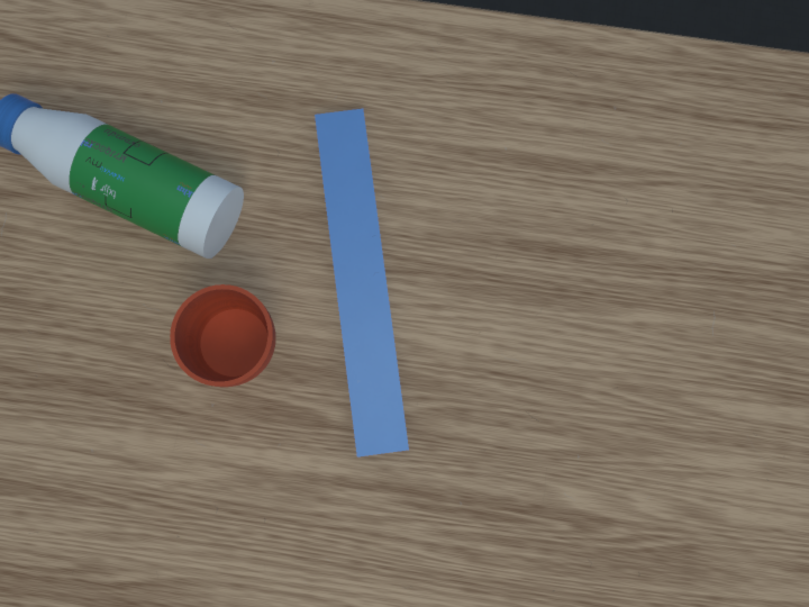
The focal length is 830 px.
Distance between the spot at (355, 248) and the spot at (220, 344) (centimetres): 9.0 centimeters
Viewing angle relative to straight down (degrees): 9°
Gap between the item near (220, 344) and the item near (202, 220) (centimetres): 2.2 centimeters
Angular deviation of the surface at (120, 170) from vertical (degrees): 86°
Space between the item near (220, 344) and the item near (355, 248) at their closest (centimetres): 3.6 centimeters
